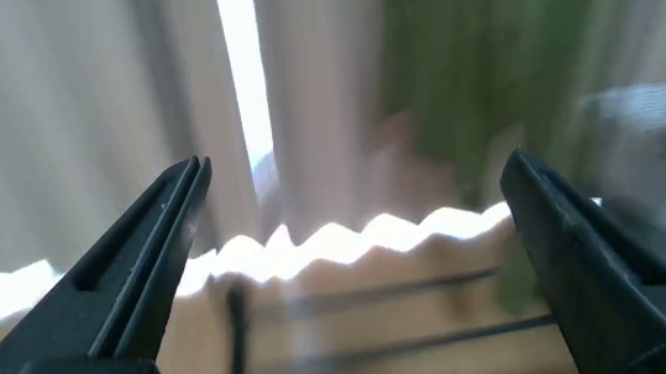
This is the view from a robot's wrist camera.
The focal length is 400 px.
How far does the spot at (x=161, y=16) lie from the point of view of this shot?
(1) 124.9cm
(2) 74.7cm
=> 2
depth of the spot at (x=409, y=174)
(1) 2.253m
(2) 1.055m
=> 2
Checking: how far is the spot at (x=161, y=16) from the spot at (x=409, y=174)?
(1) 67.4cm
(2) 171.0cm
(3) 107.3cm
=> 1
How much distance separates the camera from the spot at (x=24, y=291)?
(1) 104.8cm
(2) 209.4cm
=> 1
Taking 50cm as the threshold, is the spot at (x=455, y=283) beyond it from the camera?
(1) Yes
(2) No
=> 1
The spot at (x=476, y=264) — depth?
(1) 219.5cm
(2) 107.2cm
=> 2
